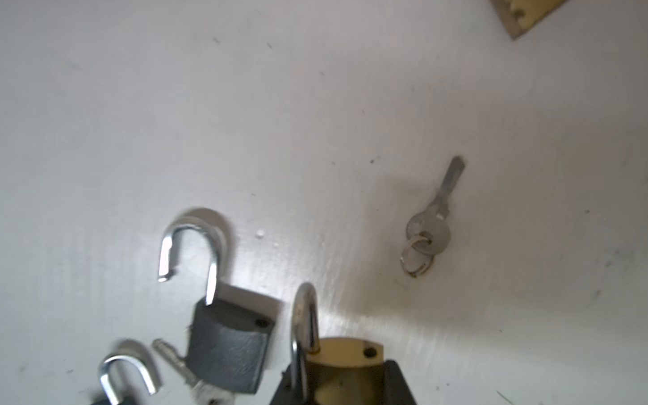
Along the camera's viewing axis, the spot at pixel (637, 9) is 9 centimetres out.
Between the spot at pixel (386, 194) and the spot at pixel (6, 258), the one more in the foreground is the spot at pixel (386, 194).
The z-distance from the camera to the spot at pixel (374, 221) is 11 centimetres.
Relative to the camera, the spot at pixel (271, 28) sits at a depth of 10 centimetres.
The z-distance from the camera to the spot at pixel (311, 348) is 9 centimetres.
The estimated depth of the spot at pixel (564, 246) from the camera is 10 centimetres.
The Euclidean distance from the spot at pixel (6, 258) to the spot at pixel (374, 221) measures 16 centimetres.
